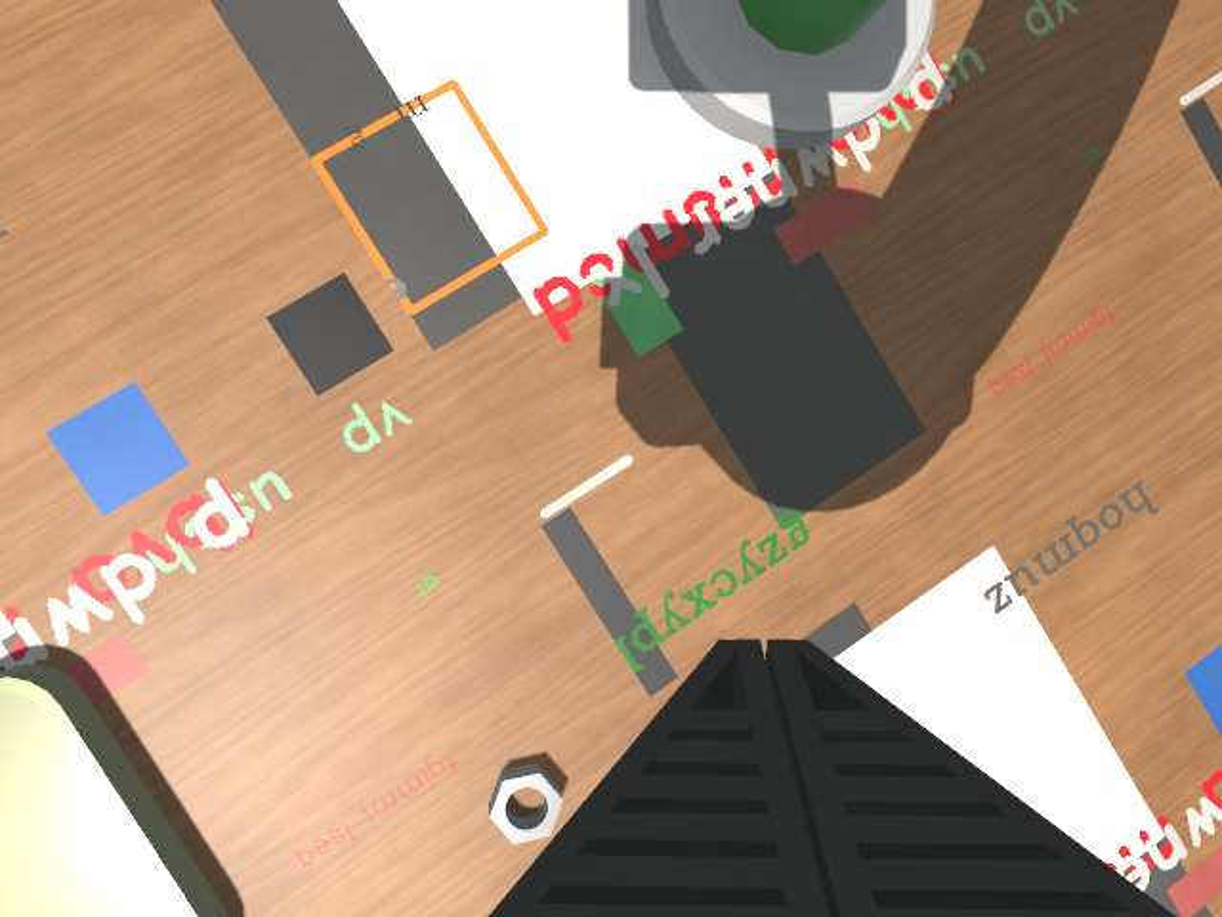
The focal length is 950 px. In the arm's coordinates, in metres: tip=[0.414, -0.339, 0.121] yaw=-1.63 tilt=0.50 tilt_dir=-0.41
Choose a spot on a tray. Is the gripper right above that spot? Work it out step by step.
Tray: pixel (71, 818)
Going straight down, the gripper lands at: (554, 544)
Error right in the picture ≈ -0.137 m
Error up in the picture ≈ -0.076 m
Picture right, in the arm's axes = (cos(yaw), sin(yaw)) = (cos(-1.63), sin(-1.63)) = (-0.059, -0.998)
Picture up, in the arm's axes = (-sin(yaw), cos(yaw)) = (0.998, -0.059)
Move = error right × picture right + error up × picture up = -0.137 × (-0.059, -0.998) + (-0.076) × (0.998, -0.059) = (-0.068, 0.141) m
Goal = tip + move = (0.414, -0.339) + (-0.068, 0.141) = (0.346, -0.198) m
Length of the move = √((-0.068)² + 0.141²) = 0.157 m
Lined up (within 0.02 m)? 0.157 ≥ 0.02, so no
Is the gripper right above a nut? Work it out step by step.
Nut: pixel (533, 822)
Going straight down, the gripper lands at: (554, 544)
Error right in the picture ≈ -0.006 m
Error up in the picture ≈ -0.084 m
Picture right, in the arm's axes = (cos(yaw), sin(yaw)) = (cos(-1.63), sin(-1.63)) = (-0.059, -0.998)
Picture up, in the arm's axes = (-sin(yaw), cos(yaw)) = (0.998, -0.059)
Move = error right × picture right + error up × picture up = -0.006 × (-0.059, -0.998) + (-0.084) × (0.998, -0.059) = (-0.083, 0.011) m
Goal = tip + move = (0.414, -0.339) + (-0.083, 0.011) = (0.331, -0.328) m
Length of the move = √((-0.083)² + 0.011²) = 0.084 m
Lined up (within 0.02 m)? 0.084 ≥ 0.02, so no
